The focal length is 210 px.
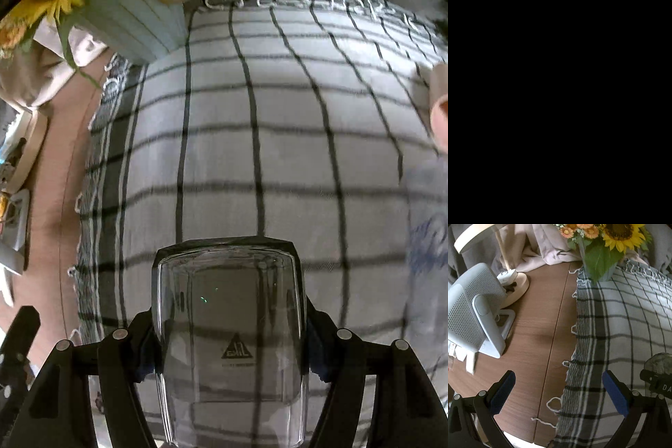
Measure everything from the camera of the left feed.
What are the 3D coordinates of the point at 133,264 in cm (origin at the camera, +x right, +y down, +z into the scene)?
(-7.6, 3.3, 16.3)

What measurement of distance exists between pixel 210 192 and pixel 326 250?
9.2 cm

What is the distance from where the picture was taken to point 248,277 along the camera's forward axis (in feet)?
0.262

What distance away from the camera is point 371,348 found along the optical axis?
59 millimetres

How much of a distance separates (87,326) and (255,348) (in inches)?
7.66

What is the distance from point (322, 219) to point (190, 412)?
0.452 feet

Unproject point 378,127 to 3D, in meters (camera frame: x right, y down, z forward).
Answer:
(0.131, -0.086, 0.133)

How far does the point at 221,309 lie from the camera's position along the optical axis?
7.6 cm

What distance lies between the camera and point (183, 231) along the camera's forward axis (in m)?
0.156

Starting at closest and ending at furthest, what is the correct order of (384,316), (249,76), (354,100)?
(384,316) < (354,100) < (249,76)

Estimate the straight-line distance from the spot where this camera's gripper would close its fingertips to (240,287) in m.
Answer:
0.052

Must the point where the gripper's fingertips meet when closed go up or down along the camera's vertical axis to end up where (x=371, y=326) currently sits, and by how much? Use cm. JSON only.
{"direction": "down", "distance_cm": 2.9}

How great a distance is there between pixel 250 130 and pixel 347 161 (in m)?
0.080

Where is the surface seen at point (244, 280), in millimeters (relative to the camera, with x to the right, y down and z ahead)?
(8, 22, 80)

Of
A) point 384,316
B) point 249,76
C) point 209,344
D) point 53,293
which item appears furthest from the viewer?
point 53,293

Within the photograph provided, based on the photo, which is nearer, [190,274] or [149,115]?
[190,274]

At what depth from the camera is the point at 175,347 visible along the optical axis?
0.072 m

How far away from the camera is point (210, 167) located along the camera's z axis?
15.9cm

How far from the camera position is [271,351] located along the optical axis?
2.74 inches

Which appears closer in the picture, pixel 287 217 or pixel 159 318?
pixel 159 318

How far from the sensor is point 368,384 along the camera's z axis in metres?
0.104

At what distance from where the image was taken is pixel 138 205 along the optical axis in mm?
168

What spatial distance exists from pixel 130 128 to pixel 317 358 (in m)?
0.234

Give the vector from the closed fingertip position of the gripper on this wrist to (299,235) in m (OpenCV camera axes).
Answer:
(0.045, -0.036, 0.011)

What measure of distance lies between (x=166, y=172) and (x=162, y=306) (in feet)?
0.387

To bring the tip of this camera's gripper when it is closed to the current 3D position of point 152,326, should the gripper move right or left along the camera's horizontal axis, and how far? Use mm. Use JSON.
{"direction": "left", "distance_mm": 37}

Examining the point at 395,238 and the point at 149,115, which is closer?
the point at 395,238
